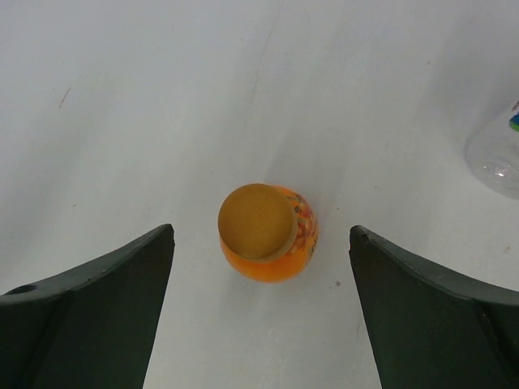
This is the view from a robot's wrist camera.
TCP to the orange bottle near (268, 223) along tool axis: 6 millimetres
